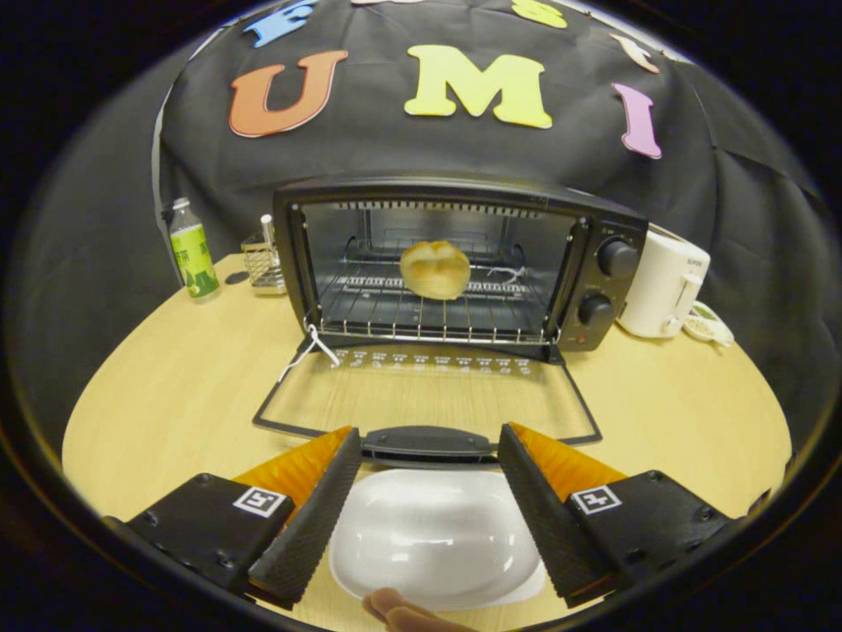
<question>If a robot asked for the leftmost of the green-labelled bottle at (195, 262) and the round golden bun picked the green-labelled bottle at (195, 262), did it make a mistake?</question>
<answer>no</answer>
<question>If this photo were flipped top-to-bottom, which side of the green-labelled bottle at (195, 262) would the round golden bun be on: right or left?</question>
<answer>right</answer>
